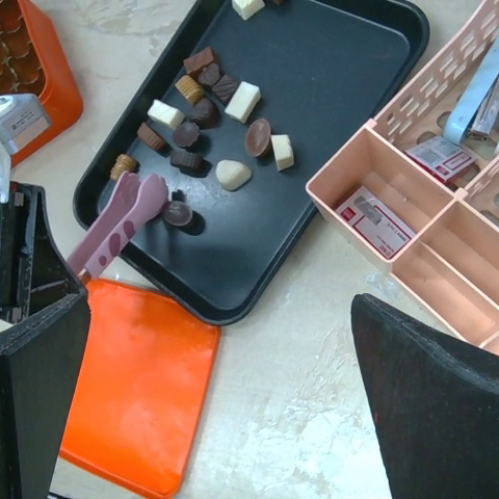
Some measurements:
Question: Would cropping away the left half of this picture keep the part of the black tray @ x=326, y=52 in view?
Answer: yes

Question: Would a small pan to the left move the black tray @ x=326, y=52 closer to the edge of the picture?
Answer: yes

